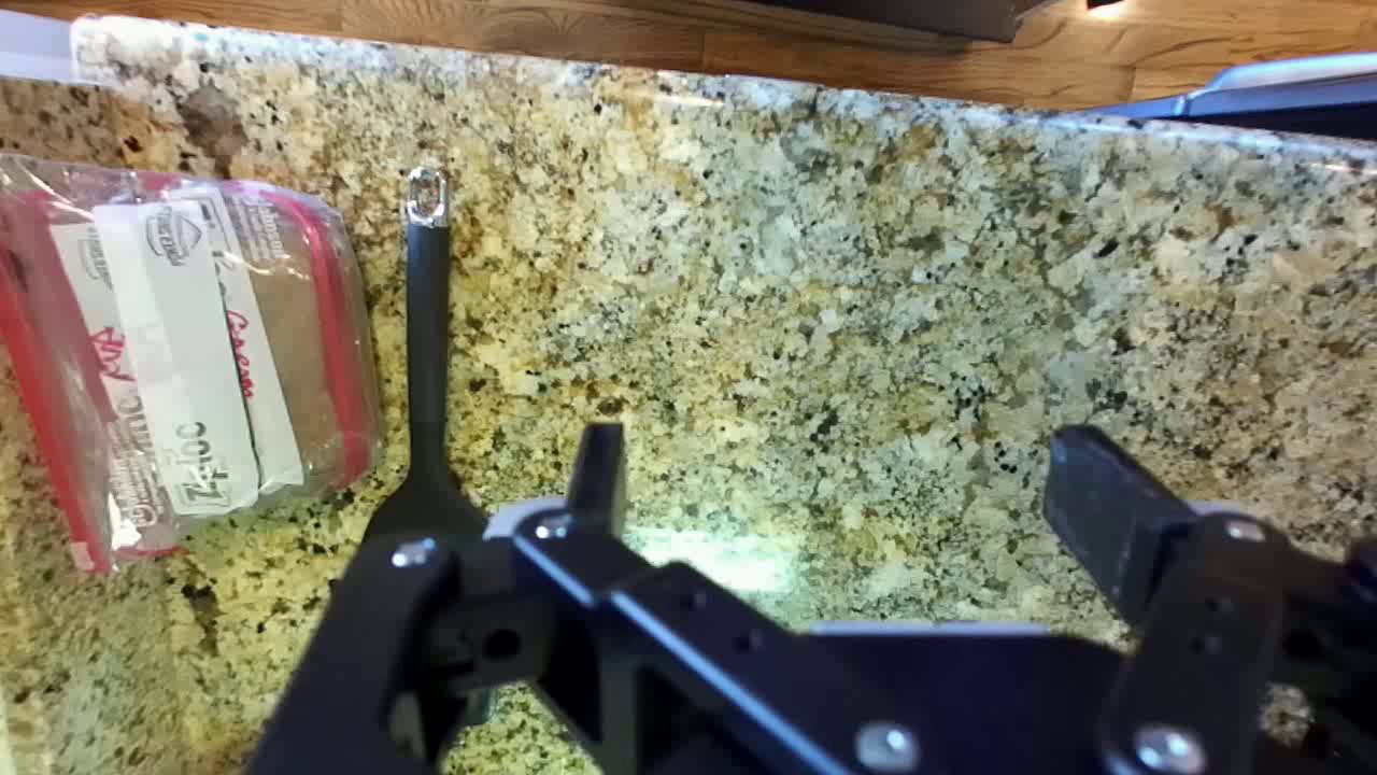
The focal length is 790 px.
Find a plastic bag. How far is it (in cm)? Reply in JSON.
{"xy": [184, 319], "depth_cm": 37.1}
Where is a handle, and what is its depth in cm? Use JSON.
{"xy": [427, 219], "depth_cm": 42.8}
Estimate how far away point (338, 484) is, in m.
0.449
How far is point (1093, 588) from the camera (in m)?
0.484
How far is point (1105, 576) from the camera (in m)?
0.140
